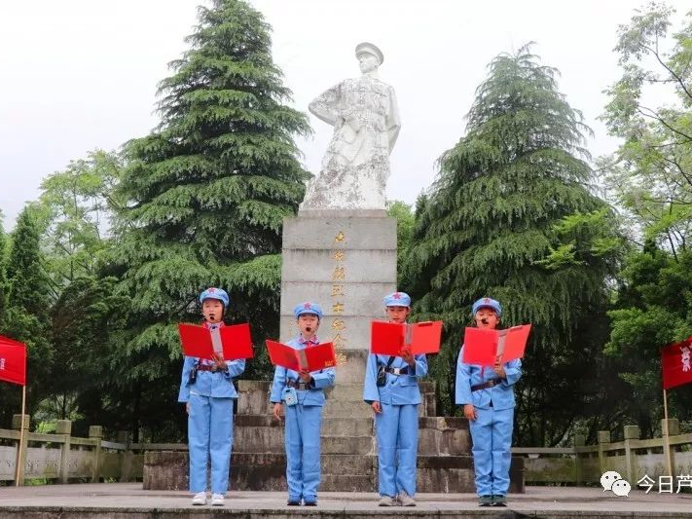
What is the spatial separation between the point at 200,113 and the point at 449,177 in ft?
15.0

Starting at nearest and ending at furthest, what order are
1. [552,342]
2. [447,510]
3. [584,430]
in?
[447,510]
[552,342]
[584,430]

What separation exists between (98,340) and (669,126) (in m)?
8.95

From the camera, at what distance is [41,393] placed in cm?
1204

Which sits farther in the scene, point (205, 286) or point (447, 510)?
point (205, 286)

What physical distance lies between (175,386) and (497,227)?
20.4 ft

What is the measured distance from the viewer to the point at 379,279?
9.08 meters

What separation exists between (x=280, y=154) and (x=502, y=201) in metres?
4.04

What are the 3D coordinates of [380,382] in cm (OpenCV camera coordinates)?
(22, 80, 527)

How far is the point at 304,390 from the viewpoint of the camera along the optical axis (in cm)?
527

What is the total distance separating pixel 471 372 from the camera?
540 centimetres

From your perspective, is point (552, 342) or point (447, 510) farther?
point (552, 342)

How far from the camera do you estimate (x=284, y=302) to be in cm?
914

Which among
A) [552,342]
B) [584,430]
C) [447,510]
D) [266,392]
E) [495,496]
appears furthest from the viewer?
[584,430]

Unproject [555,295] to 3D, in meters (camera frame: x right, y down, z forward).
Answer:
(3.24, 0.56, 12.41)

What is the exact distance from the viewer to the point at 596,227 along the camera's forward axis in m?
12.2

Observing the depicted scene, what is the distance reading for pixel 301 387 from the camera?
5.29m

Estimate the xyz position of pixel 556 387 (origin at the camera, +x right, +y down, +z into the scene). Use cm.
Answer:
(377, 229, 1439)

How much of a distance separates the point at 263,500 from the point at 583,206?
28.9 feet

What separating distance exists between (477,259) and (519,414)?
160 inches

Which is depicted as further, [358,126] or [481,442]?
[358,126]

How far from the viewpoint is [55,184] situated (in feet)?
63.1

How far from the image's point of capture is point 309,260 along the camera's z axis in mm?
9206
